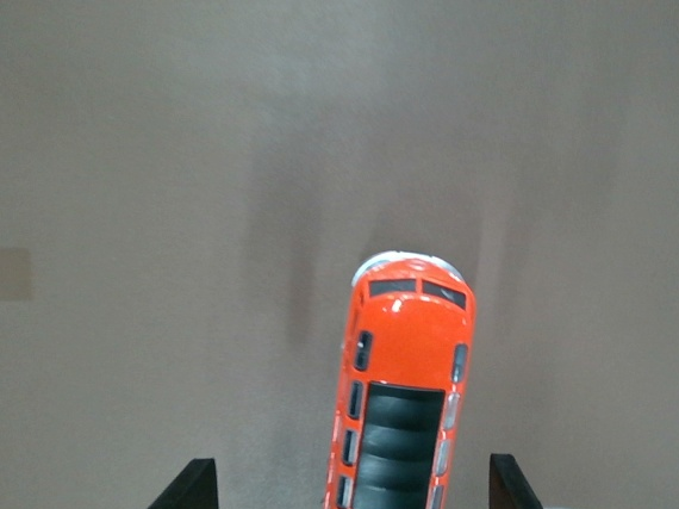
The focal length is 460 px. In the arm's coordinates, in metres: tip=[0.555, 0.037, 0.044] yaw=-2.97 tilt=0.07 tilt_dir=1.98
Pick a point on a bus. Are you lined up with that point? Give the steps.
Bus: at (403, 417)
Where the gripper would land: (355, 465)
Offset right in the image ≈ 0.017 m
Offset up in the image ≈ 0.022 m
Image right, in the arm's axes = (cos(yaw), sin(yaw)) = (cos(-2.97), sin(-2.97)) = (-0.985, -0.171)
Image up, in the arm's axes = (-sin(yaw), cos(yaw)) = (0.171, -0.985)
Move = offset right × image right + offset up × image up = 0.017 × (-0.985, -0.171) + 0.022 × (0.171, -0.985) = (-0.013, -0.025) m
New position = tip + move = (0.555, 0.037) + (-0.013, -0.025) = (0.542, 0.012) m
Length of the move = √((-0.013)² + (-0.025)²) = 0.028 m
Lined up (within 0.02 m)? 0.028 ≥ 0.02, so no
